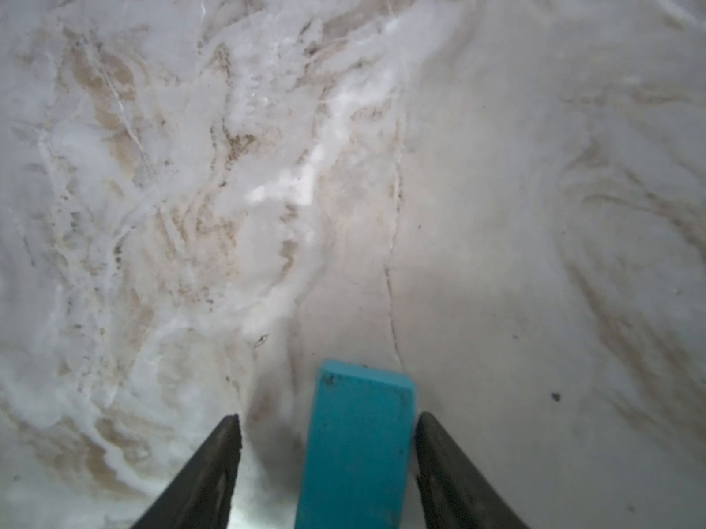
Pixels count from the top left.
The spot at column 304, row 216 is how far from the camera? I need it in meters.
0.109 m
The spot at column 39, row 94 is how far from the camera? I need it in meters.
0.117 m
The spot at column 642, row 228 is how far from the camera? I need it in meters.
0.108 m
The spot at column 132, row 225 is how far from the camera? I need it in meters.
0.109 m
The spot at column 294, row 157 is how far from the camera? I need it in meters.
0.112 m
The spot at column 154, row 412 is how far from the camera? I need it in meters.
0.101 m
